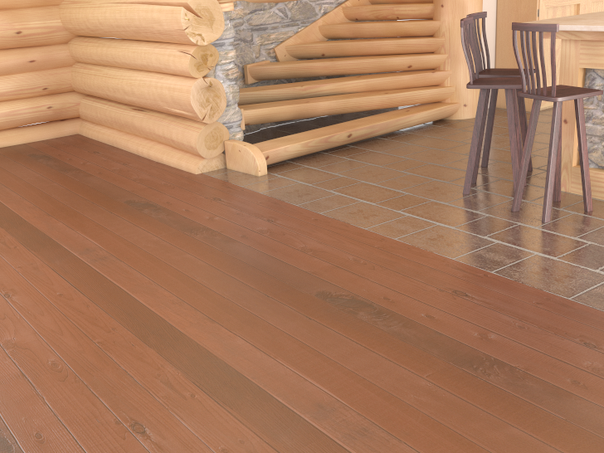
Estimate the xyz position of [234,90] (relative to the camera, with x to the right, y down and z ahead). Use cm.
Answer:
(-64, -129, 701)

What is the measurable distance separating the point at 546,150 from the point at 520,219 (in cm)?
208

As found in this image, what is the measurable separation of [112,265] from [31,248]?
0.81 meters

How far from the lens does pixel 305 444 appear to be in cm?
284

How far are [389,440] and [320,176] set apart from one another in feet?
13.1

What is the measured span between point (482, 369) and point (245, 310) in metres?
1.35

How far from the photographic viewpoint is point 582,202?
5.46 meters

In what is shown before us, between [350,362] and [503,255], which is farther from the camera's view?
[503,255]

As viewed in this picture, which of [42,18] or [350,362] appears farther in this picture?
[42,18]

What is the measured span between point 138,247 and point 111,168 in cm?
252

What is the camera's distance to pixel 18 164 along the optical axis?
7826 millimetres

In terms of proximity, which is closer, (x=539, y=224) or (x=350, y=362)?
(x=350, y=362)

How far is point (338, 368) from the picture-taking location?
11.1 ft

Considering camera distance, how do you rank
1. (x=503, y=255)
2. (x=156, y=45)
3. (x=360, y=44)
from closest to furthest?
(x=503, y=255)
(x=156, y=45)
(x=360, y=44)

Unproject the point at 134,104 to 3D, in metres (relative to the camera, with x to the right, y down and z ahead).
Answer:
(-1.80, -1.31, 7.94)

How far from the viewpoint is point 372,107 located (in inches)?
319

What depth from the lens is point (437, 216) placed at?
5351 millimetres

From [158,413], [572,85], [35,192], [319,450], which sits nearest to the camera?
[319,450]

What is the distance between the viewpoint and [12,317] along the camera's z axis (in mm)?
4125

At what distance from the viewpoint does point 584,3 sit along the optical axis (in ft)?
29.1

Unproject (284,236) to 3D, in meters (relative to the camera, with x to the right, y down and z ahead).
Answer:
(-0.12, 0.07, 5.13)

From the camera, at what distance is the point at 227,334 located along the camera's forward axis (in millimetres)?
3760

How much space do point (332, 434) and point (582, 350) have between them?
1.30 m
